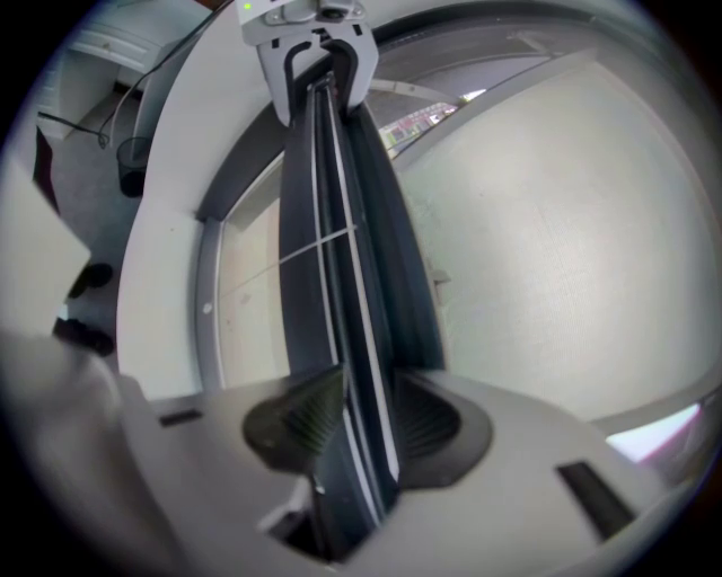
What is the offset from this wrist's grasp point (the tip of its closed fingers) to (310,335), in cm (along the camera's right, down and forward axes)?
(-3.9, -0.7, 3.6)

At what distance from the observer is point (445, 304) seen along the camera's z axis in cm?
39.4

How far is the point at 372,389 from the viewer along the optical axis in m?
0.113

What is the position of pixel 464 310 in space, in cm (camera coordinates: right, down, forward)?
(23.7, 6.3, 36.0)

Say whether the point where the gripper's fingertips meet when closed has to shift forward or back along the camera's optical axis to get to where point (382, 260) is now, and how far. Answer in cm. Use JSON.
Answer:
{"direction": "forward", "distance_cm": 2.0}

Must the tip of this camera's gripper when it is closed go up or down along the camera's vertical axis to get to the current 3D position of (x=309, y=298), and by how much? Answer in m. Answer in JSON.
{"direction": "up", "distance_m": 0.040}

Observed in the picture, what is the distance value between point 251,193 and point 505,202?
0.779 meters

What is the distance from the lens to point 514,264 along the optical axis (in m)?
0.279

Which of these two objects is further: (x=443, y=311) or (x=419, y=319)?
(x=443, y=311)

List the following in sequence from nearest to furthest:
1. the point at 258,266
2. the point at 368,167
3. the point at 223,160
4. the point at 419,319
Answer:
the point at 419,319 → the point at 368,167 → the point at 223,160 → the point at 258,266

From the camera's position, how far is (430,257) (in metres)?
0.425

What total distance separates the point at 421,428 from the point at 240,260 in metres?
0.885

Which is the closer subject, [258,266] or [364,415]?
[364,415]

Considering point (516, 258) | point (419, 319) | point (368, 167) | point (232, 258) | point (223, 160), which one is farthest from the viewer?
point (232, 258)

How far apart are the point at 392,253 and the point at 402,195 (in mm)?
48

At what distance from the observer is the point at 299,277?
156mm

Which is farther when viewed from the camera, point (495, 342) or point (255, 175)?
point (255, 175)

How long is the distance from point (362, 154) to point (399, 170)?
447 millimetres

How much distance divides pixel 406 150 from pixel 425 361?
1.840ft

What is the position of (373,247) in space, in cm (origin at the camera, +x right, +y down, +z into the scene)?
(0.9, -2.9, 13.1)

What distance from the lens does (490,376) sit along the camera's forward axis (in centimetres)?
30.2

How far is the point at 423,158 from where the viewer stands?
436 millimetres

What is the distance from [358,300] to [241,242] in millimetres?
851

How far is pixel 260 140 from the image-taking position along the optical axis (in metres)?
0.346

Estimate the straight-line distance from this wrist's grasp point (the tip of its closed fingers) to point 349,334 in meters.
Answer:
0.025

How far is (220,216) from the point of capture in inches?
22.97

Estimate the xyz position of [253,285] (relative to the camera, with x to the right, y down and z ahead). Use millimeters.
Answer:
(-504, 9, 705)
